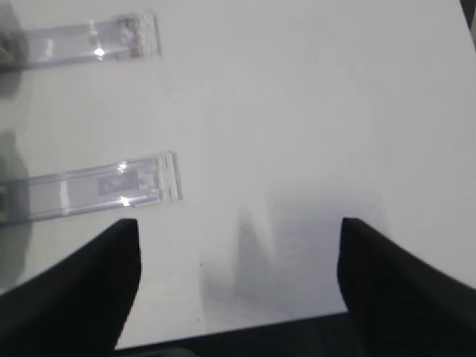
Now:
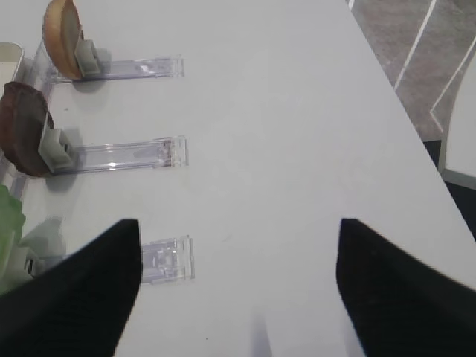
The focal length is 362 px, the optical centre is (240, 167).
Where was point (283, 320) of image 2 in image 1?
[281, 240]
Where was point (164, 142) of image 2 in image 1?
[127, 21]
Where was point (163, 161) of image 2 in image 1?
[128, 48]
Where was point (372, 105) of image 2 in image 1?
out of view
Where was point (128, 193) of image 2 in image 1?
[90, 97]
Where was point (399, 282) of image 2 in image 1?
on the gripper
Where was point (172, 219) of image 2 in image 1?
[149, 128]
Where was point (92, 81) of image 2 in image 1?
out of view
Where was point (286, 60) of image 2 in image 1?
out of view
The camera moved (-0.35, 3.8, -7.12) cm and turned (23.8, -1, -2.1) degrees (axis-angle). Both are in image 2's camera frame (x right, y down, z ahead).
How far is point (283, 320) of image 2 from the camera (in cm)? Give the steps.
In image 1: (281, 240)
Lens distortion: small
With the camera's turn undone = (281, 240) rotated by (-23.8, 1, 2.1) degrees = (290, 425)
Shift in y = 425 − 320 = 105 px
Pixels from centre = 425 − 167 = 258 px
Depth = (focal length × move down − pixels from centre × move ahead) / shift = (362 × 3.8 − 258 × (-7.12)) / 105 = (1375.6 − (-1836.96)) / 105 = 3212.56 / 105 = 30.6 cm
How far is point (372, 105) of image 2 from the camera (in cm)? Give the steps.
In image 1: out of view, so can't triangulate
Depth by eye ≈ 46.9 cm
